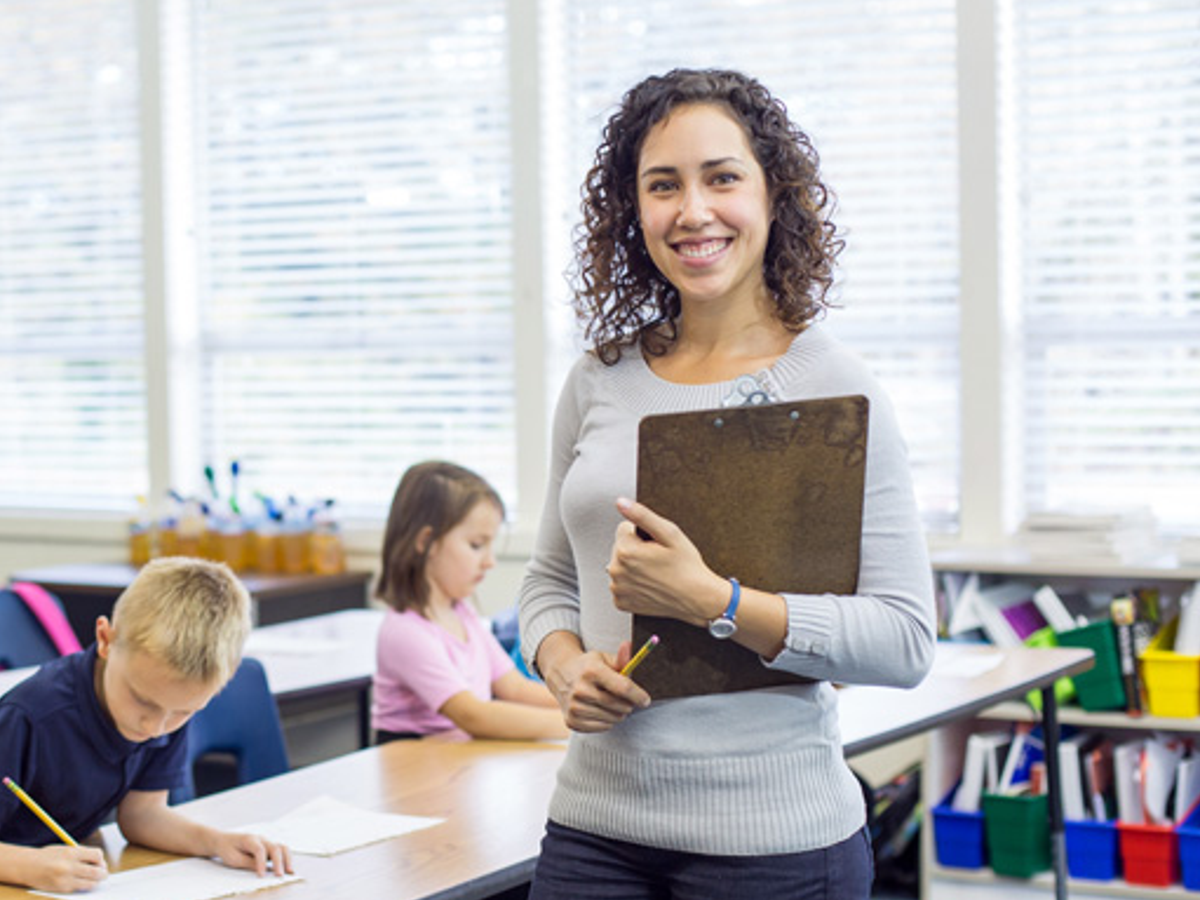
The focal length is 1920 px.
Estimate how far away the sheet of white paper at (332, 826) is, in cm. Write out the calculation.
Edge pixels: (246, 830), (443, 821)
Actual size ≈ 26.4 cm
Size in the image = √((443 − 246)² + (830 − 821)²) = 197 px
Distance = focal length × actual size ÷ size in the image = 1920 × 26.4 ÷ 197 = 257.3 cm
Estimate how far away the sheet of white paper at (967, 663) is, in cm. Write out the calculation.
Edge pixels: (934, 659), (1001, 662)
Actual size ≈ 13.3 cm
Size in the image = √((1001 − 934)² + (662 − 659)²) = 67 px
Distance = focal length × actual size ÷ size in the image = 1920 × 13.3 ÷ 67 = 381.1 cm
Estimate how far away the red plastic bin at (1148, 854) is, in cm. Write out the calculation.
Edge pixels: (1149, 823), (1149, 886)
Actual size ≈ 14.1 cm
Size in the image = 886 − 823 = 63 px
Distance = focal length × actual size ÷ size in the image = 1920 × 14.1 ÷ 63 = 429.7 cm
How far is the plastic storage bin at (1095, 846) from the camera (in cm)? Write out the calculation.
Edge pixels: (1091, 818), (1091, 880)
Actual size ≈ 14.1 cm
Size in the image = 880 − 818 = 62 px
Distance = focal length × actual size ÷ size in the image = 1920 × 14.1 ÷ 62 = 436.6 cm
